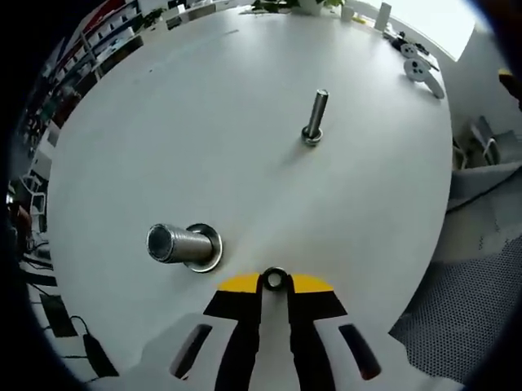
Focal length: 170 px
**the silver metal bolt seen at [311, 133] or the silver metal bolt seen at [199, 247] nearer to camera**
The silver metal bolt seen at [199, 247] sits closer.

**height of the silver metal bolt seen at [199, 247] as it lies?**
Its top is 6.7 centimetres up.

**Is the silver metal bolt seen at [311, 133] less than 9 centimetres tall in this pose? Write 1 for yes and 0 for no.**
1

